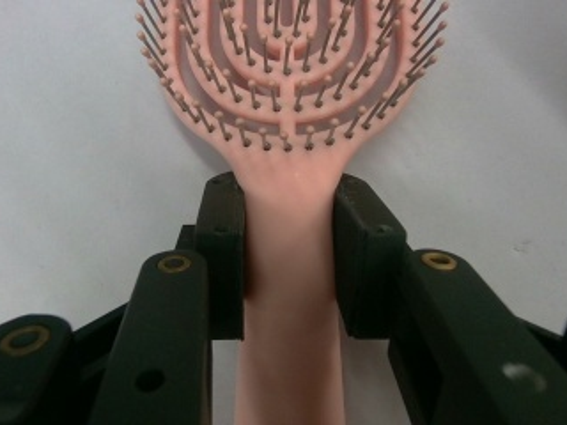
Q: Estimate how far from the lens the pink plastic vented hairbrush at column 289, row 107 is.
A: About 0.090 meters.
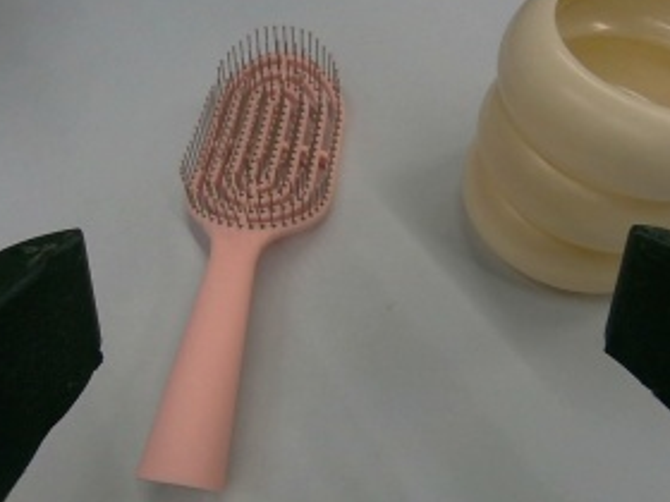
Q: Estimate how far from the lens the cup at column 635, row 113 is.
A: About 0.156 meters.
